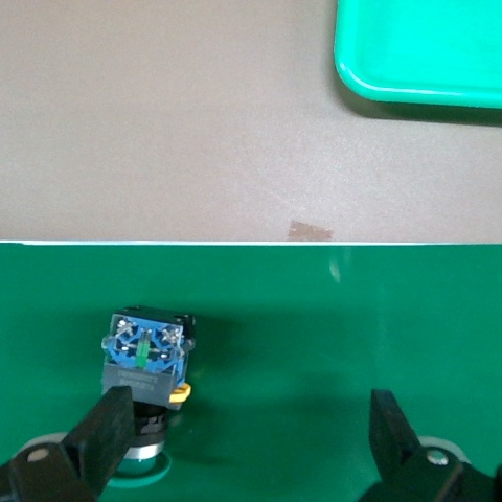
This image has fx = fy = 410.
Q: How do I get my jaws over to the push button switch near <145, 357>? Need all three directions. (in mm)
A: Approximately 51 millimeters left, 10 millimeters up and 21 millimeters forward.
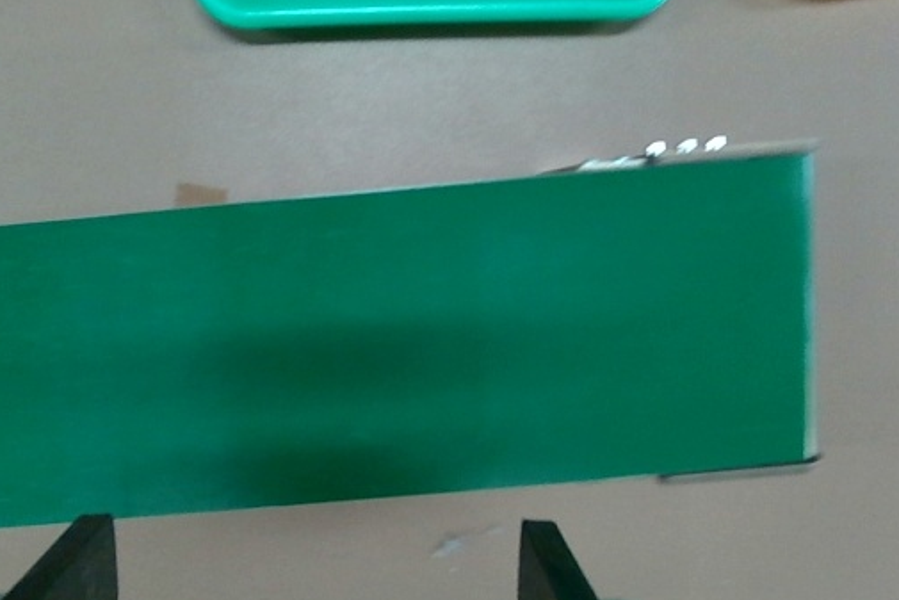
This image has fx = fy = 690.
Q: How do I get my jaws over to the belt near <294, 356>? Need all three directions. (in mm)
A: Approximately 23 millimeters left, 8 millimeters up and 166 millimeters forward.
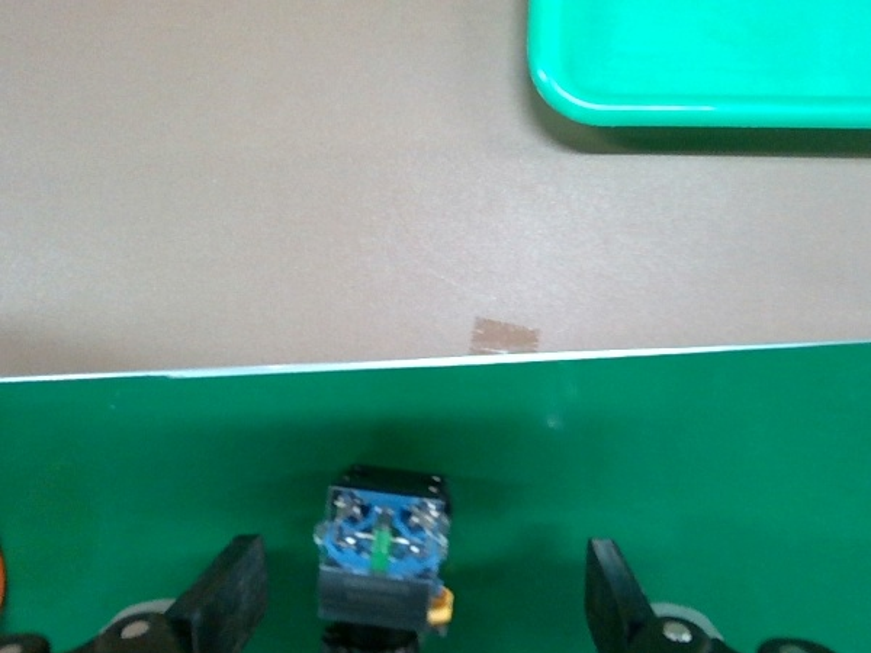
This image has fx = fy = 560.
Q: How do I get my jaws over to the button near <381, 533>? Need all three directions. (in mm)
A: Approximately 13 millimeters left, 11 millimeters up and 10 millimeters back.
